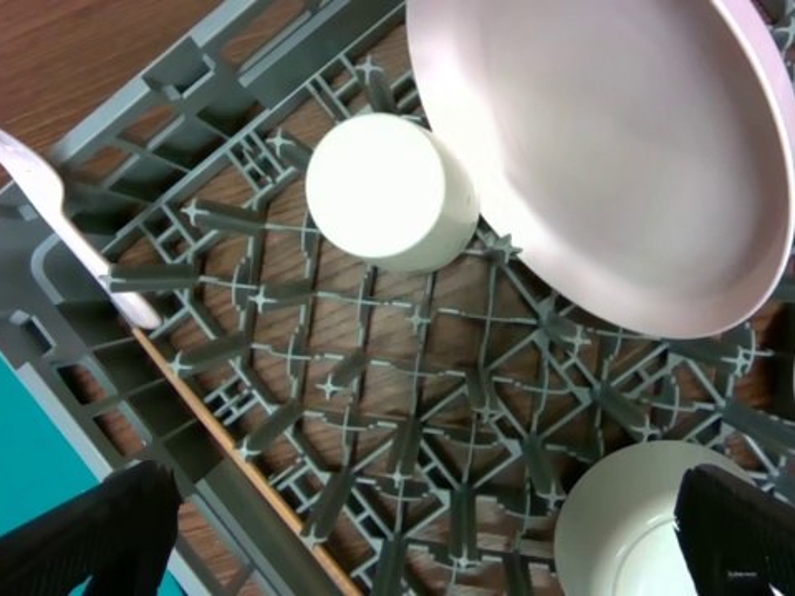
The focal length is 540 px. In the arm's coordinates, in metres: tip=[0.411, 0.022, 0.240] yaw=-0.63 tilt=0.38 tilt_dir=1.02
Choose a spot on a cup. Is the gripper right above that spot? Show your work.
Cup: at (391, 199)
Going straight down, the gripper lands at: (441, 332)
Error right in the image: about -0.018 m
Error up in the image: about 0.067 m
Image right, in the arm's axes = (cos(yaw), sin(yaw)) = (cos(-0.63), sin(-0.63)) = (0.808, -0.589)
Image up, in the arm's axes = (-sin(yaw), cos(yaw)) = (0.589, 0.808)
Move = error right * image right + error up * image up = -0.018 * (0.808, -0.589) + 0.067 * (0.589, 0.808) = (0.025, 0.065) m
Target = tip + move = (0.411, 0.022) + (0.025, 0.065) = (0.436, 0.087) m
Length of the move = sqrt(0.025^2 + 0.065^2) = 0.070 m
Lined up (within 0.02 m)? 0.070 >= 0.02, so no
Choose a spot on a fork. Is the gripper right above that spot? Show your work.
Fork: at (30, 171)
Going straight down, the gripper lands at: (441, 332)
Error right in the image: about -0.185 m
Error up in the image: about 0.084 m
Image right, in the arm's axes = (cos(yaw), sin(yaw)) = (cos(-0.63), sin(-0.63)) = (0.808, -0.589)
Image up, in the arm's axes = (-sin(yaw), cos(yaw)) = (0.589, 0.808)
Move = error right * image right + error up * image up = -0.185 * (0.808, -0.589) + 0.084 * (0.589, 0.808) = (-0.100, 0.177) m
Target = tip + move = (0.411, 0.022) + (-0.100, 0.177) = (0.311, 0.199) m
Length of the move = sqrt((-0.100)^2 + 0.177^2) = 0.203 m
Lined up (within 0.02 m)? 0.203 >= 0.02, so no
